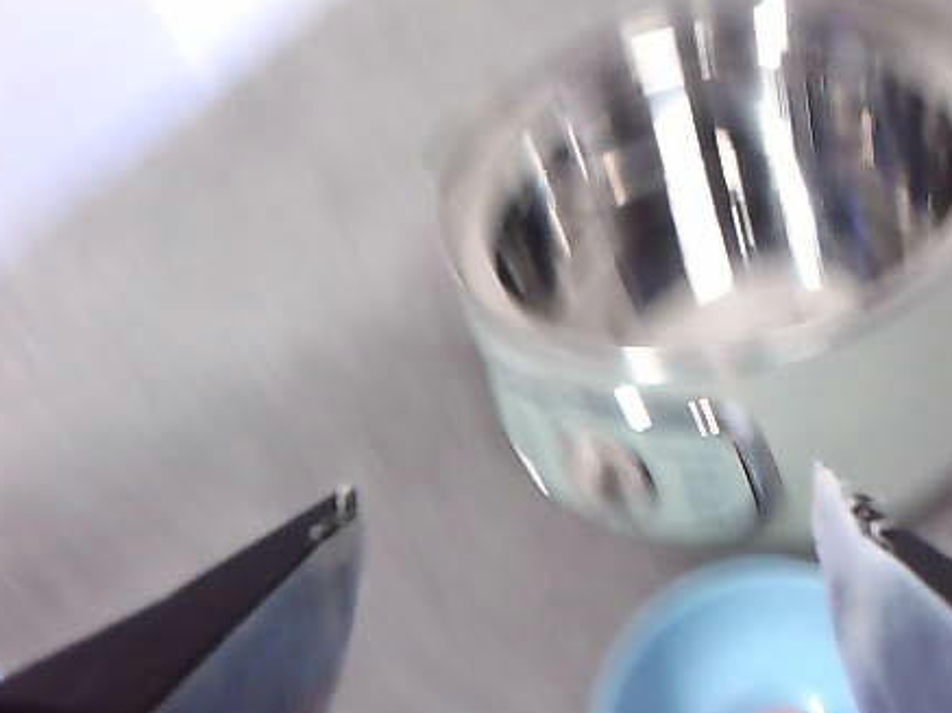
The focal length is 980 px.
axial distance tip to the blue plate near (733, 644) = 19 centimeters
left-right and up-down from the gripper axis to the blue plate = Right by 5 centimeters, down by 18 centimeters
